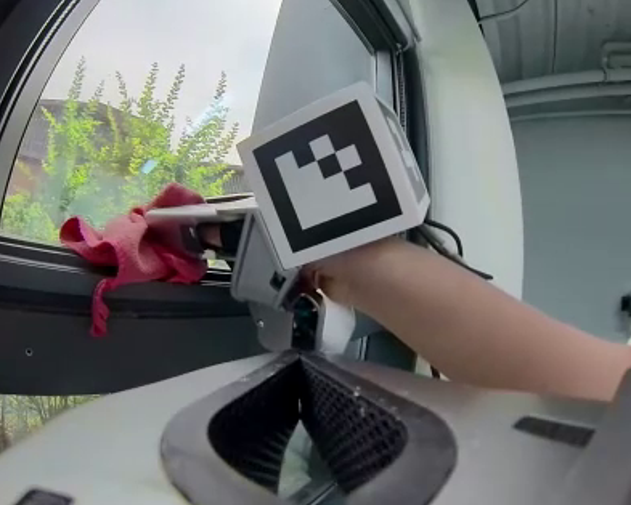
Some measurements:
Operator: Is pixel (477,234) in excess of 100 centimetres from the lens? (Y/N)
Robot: N.
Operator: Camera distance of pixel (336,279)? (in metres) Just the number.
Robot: 0.135
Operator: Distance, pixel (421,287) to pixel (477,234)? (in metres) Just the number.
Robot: 0.525
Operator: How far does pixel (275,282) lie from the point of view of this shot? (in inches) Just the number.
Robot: 4.7
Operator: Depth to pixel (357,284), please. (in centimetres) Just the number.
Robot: 12.9
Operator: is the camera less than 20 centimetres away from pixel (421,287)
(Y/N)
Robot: Y.
